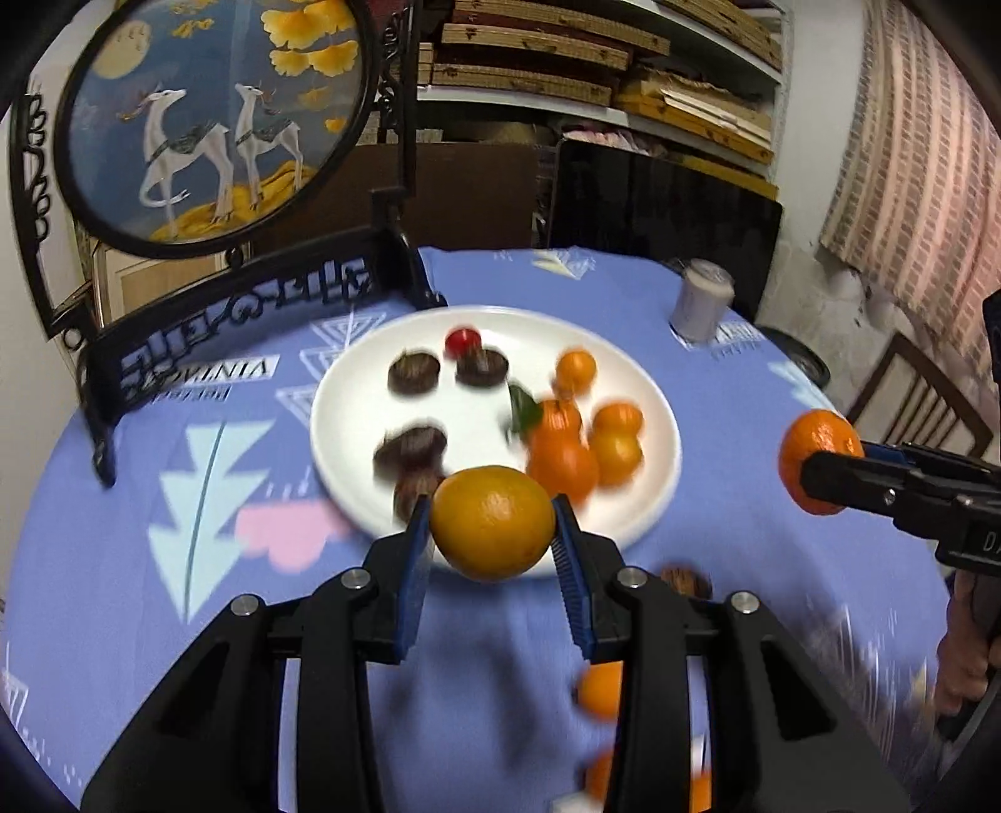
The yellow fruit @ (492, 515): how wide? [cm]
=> Somewhere near 3.6 cm.
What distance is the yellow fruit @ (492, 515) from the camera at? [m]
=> 0.100 m, roughly.
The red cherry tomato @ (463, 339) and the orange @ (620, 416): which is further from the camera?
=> The more distant is the red cherry tomato.
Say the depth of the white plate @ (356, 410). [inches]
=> The depth is 10.5 in.
